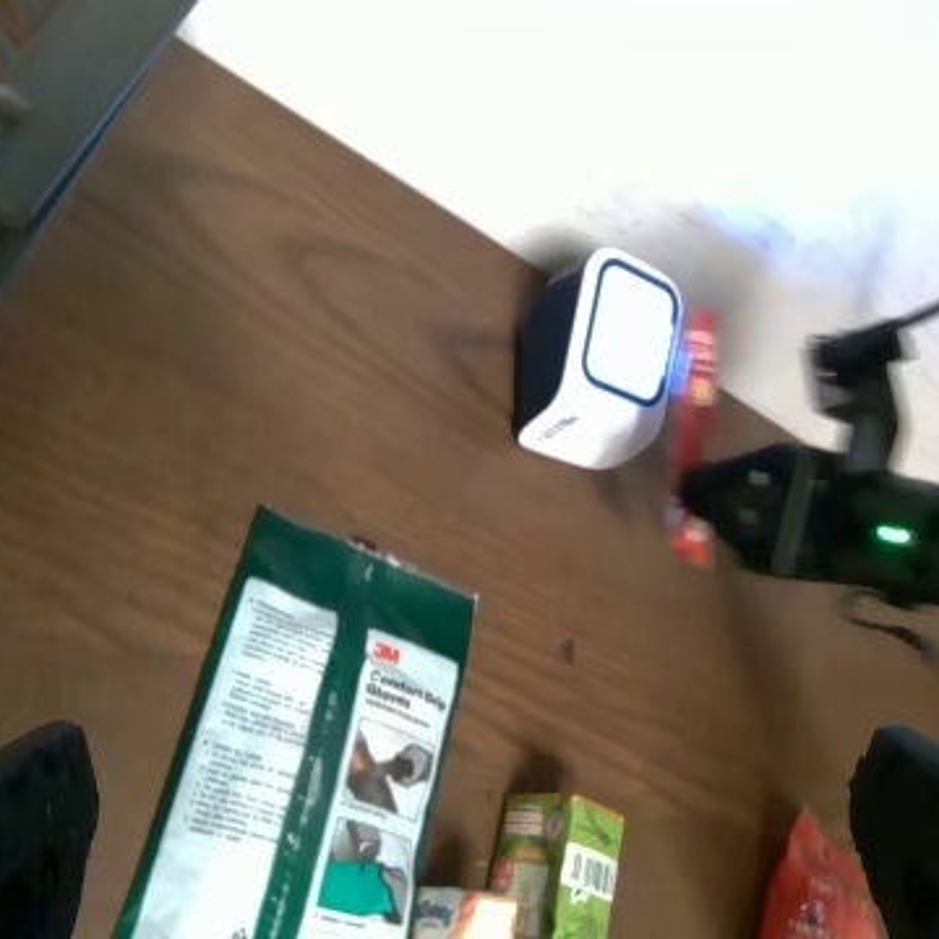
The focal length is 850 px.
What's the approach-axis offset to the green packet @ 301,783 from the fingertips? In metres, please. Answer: 0.219m
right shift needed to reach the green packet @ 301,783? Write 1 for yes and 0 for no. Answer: 0
